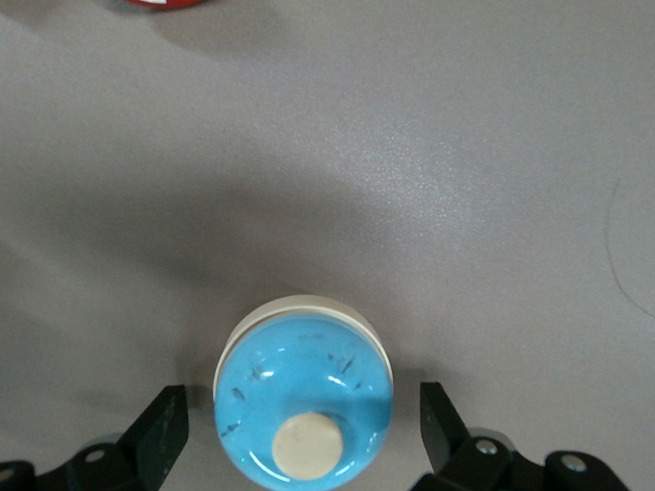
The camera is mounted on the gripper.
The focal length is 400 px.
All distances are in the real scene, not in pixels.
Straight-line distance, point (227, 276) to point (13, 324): 77 millimetres.
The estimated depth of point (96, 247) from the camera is 137 millimetres.
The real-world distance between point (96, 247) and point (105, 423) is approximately 67 millimetres.
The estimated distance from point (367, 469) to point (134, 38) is 178 millimetres.
